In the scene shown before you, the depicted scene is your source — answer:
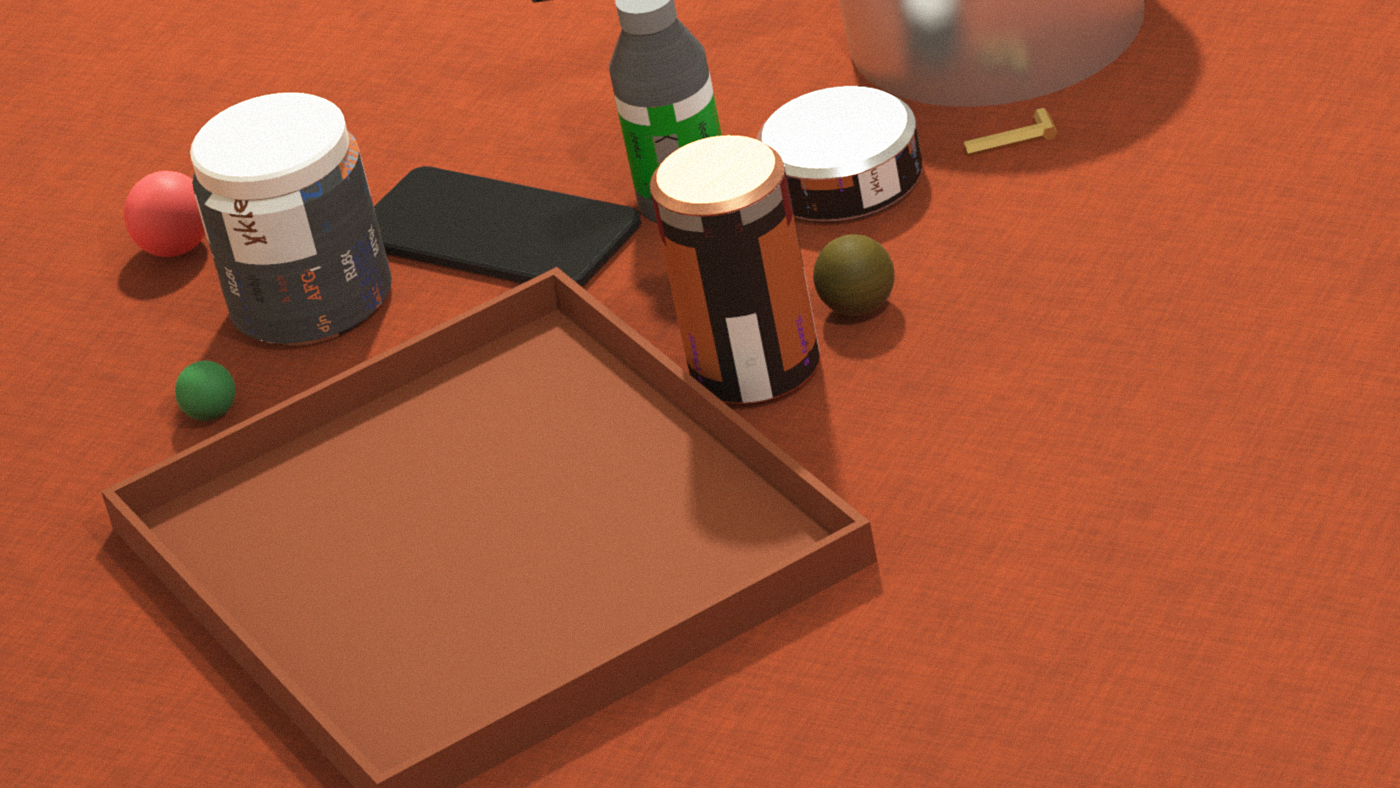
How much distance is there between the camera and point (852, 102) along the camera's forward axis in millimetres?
2250

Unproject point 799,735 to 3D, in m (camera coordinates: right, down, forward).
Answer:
(0.044, 0.153, 1.900)

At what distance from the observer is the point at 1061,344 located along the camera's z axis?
2.104 meters

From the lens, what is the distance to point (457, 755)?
190.3 cm

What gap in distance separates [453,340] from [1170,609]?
1.432 feet

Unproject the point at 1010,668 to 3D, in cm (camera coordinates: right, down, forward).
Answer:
(14.0, 12.3, 191.2)

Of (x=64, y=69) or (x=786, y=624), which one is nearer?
(x=786, y=624)

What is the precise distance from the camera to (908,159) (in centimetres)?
222.1

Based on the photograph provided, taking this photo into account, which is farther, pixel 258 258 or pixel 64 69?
pixel 64 69

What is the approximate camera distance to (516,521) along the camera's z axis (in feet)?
6.751

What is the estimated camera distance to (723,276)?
2.056 m

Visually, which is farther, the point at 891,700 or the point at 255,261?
the point at 255,261

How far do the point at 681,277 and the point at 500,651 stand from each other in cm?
21.6

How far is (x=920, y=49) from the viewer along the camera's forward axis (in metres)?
2.280

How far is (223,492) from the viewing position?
2.118 metres

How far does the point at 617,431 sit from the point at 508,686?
0.192 m

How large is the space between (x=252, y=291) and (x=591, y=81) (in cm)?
27.9
